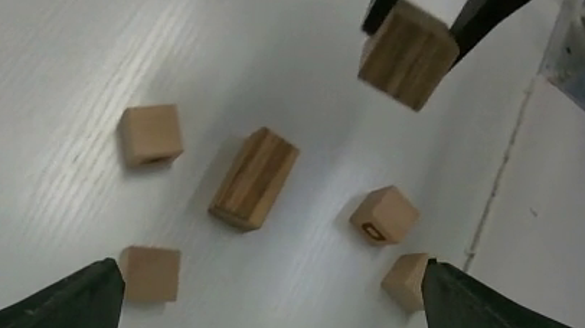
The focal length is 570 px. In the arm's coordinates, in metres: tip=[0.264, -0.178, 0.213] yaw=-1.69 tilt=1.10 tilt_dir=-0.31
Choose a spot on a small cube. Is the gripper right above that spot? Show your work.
Small cube: pixel (150, 271)
Spot straight below the gripper: (165, 301)
Gap right in the picture ≈ -0.009 m
Gap up in the picture ≈ 0.017 m
Picture right, in the arm's axes = (cos(yaw), sin(yaw)) = (cos(-1.69), sin(-1.69)) = (-0.119, -0.993)
Picture up, in the arm's axes = (-sin(yaw), cos(yaw)) = (0.993, -0.119)
Move = gap right × picture right + gap up × picture up = -0.009 × (-0.119, -0.993) + 0.017 × (0.993, -0.119) = (0.018, 0.007) m
Target = tip + move = (0.264, -0.178) + (0.018, 0.007) = (0.282, -0.171) m
Distance to move = √(0.018² + 0.007²) = 0.019 m
Lined up (within 0.02 m)? 0.019 < 0.02, so yes
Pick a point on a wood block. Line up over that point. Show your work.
Wood block: pixel (412, 49)
Spot straight below the gripper: (165, 301)
Gap right in the picture ≈ 0.069 m
Gap up in the picture ≈ 0.092 m
Picture right, in the arm's axes = (cos(yaw), sin(yaw)) = (cos(-1.69), sin(-1.69)) = (-0.119, -0.993)
Picture up, in the arm's axes = (-sin(yaw), cos(yaw)) = (0.993, -0.119)
Move = gap right × picture right + gap up × picture up = 0.069 × (-0.119, -0.993) + 0.092 × (0.993, -0.119) = (0.083, -0.079) m
Target = tip + move = (0.264, -0.178) + (0.083, -0.079) = (0.347, -0.257) m
Distance to move = √(0.083² + (-0.079)²) = 0.115 m
Lined up to begin with (within 0.02 m)? 0.115 ≥ 0.02, so no
